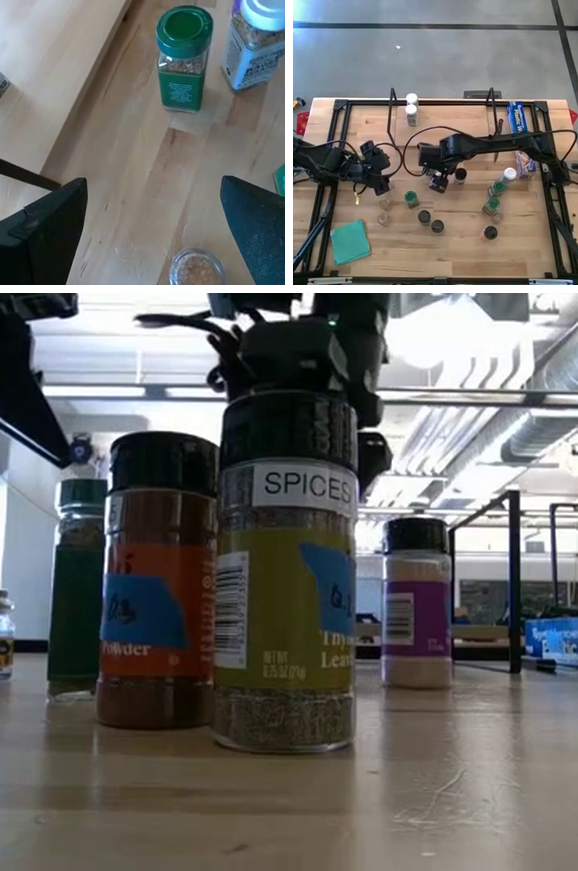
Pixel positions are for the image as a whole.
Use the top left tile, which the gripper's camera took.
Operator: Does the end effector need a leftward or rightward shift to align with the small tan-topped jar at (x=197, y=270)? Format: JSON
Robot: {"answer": "right"}
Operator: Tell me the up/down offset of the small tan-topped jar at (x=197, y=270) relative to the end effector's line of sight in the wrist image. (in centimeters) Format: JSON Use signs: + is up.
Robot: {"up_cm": -9.0}
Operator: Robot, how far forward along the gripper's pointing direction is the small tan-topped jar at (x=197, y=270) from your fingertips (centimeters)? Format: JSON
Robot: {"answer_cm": 4.3}
